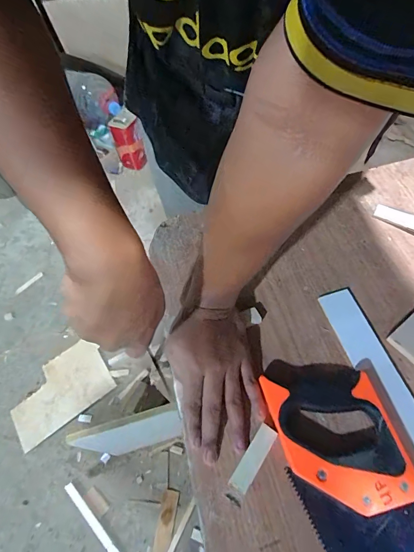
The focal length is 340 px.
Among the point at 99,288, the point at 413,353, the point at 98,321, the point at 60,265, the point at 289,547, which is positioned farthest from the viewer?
the point at 60,265

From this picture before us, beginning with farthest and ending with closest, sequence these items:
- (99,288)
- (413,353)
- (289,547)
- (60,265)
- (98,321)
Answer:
(60,265) → (413,353) → (289,547) → (98,321) → (99,288)

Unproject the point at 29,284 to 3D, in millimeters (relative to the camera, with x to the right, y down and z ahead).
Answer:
(-714, 32, 1368)

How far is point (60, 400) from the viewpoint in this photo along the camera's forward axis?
3.652 ft

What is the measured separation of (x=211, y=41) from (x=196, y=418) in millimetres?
350

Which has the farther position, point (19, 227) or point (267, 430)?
point (19, 227)

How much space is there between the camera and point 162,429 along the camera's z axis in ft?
3.407

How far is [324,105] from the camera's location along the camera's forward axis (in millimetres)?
173

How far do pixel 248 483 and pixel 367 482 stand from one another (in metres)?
0.112

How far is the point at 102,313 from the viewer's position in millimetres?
263

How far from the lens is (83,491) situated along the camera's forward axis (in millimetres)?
979

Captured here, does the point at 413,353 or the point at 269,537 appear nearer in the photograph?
the point at 269,537

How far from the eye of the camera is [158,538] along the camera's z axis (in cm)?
91.7

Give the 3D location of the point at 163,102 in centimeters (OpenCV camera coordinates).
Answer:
(-5.4, -21.4, 41.5)

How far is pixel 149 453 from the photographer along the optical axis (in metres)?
1.022

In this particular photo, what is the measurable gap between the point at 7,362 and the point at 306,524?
3.964ft

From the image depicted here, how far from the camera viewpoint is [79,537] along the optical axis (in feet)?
3.064

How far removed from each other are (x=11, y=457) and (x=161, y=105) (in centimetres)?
113.8

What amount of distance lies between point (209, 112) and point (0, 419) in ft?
3.916

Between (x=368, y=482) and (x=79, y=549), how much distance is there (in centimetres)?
94.4

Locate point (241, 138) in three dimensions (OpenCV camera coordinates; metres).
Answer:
(0.024, -0.095, 0.232)

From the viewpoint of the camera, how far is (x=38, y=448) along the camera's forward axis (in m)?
1.053
